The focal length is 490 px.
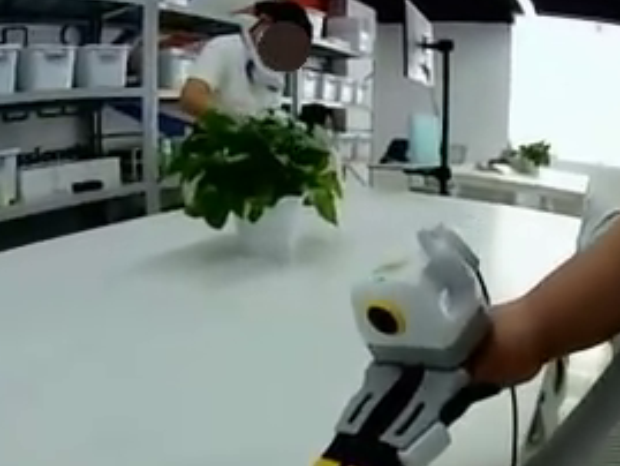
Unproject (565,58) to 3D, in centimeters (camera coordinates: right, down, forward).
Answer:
(289.5, -208.8, 482.4)

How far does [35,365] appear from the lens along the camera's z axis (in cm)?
52.6

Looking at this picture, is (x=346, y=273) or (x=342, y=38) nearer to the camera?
(x=346, y=273)

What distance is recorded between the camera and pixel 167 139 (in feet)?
9.860

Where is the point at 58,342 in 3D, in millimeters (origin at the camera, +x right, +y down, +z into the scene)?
(-341, 139, 589)

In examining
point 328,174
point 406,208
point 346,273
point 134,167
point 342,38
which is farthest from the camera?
point 342,38

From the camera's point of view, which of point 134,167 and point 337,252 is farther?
point 134,167

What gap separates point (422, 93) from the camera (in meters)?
5.554

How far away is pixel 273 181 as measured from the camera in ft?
3.121

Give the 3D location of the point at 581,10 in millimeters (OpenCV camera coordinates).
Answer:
(3056, -2652, 4555)

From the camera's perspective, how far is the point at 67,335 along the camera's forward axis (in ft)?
2.011

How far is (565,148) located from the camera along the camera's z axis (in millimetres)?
4961

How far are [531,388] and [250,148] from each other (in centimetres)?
68.9

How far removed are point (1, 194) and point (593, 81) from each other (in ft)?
18.341

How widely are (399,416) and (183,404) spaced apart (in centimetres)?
27.3

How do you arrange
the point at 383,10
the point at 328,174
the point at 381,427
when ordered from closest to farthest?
the point at 381,427 → the point at 328,174 → the point at 383,10

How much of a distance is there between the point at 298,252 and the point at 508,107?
5.048 meters

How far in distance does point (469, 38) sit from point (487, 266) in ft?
17.392

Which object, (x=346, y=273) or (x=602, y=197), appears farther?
(x=602, y=197)

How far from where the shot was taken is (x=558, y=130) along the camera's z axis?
4977 millimetres

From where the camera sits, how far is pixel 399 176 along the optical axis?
2300 millimetres

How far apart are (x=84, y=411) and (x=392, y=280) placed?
0.353 metres

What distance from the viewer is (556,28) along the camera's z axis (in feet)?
15.852
